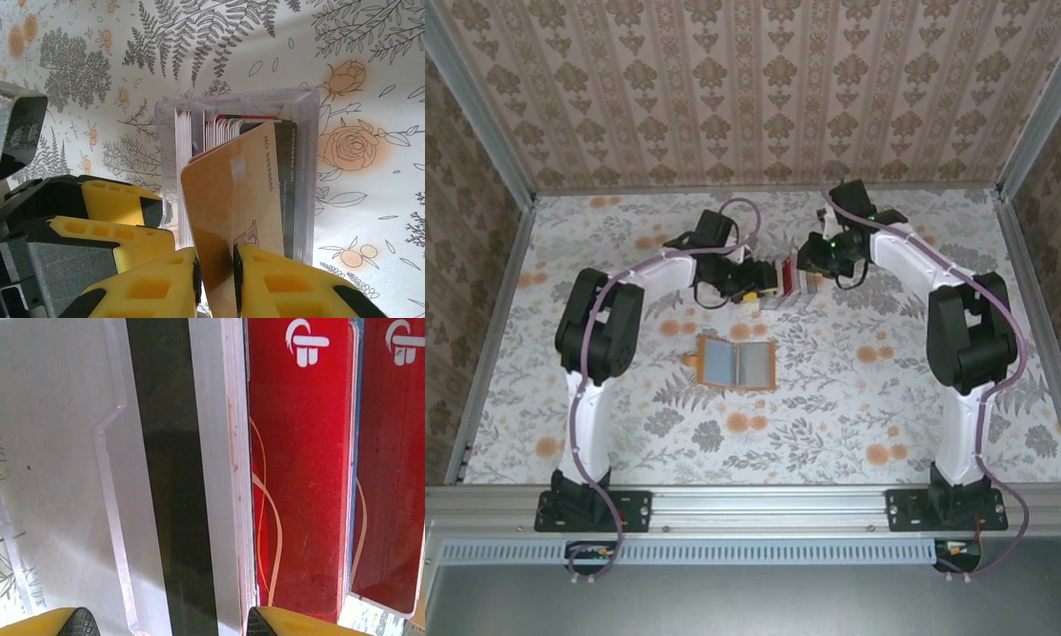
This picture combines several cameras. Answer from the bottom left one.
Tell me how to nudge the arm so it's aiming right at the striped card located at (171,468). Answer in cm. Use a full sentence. In its own frame, the gripper should go toward the striped card located at (171,468) by 0.1cm to the right and 3.9cm up.
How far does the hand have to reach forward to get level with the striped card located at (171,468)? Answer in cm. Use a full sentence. Along where the gripper points, the separation between its tips and the striped card located at (171,468) is 0.8cm.
